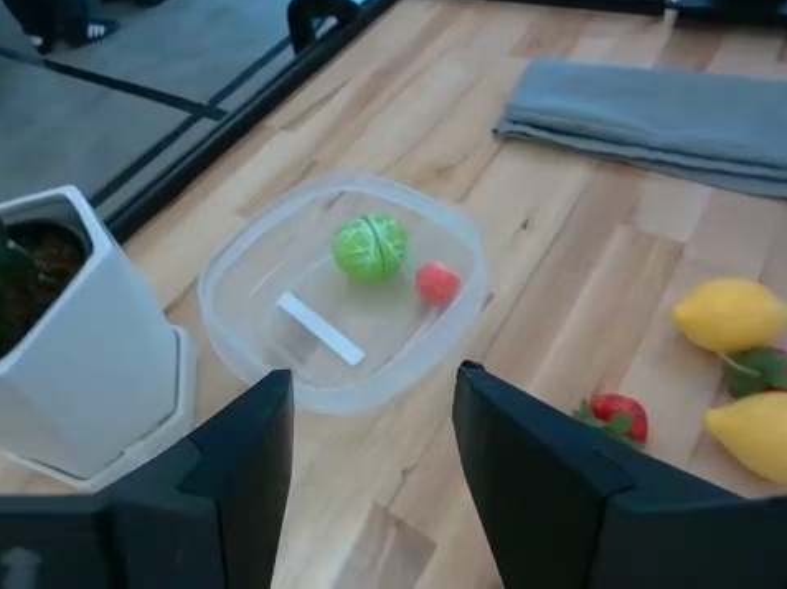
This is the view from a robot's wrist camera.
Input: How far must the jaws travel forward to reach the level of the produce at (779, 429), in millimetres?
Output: ~115 mm
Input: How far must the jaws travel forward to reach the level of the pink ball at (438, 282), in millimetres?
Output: ~236 mm
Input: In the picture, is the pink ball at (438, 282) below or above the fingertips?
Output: above
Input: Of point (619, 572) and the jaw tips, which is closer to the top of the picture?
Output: the jaw tips
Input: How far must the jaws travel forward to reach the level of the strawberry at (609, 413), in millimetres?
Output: ~143 mm
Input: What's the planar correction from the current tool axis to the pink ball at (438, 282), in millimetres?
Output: 66 mm to the right and 55 mm down
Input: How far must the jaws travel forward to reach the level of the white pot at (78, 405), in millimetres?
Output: ~142 mm
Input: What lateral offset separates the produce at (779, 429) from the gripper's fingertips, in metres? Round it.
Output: 0.20 m to the right
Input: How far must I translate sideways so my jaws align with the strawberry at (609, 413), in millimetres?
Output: 139 mm to the right
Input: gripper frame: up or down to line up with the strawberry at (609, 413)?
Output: down
